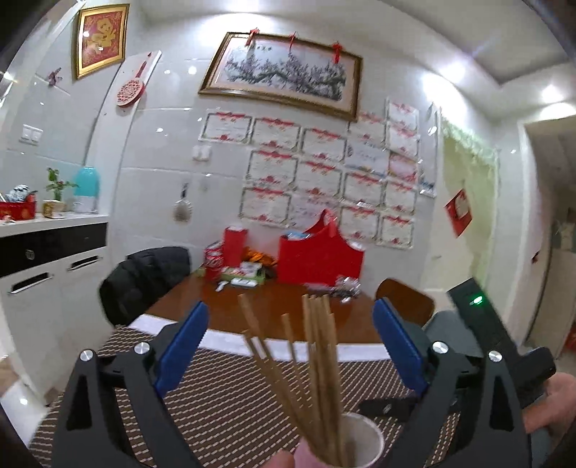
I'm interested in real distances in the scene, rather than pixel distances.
direct distance the spot at x=184, y=325–the spot at x=310, y=121:
1.274 m
distance from camera to the spot at x=184, y=325:
0.086 m
depth of the spot at x=257, y=88:
1.051 m
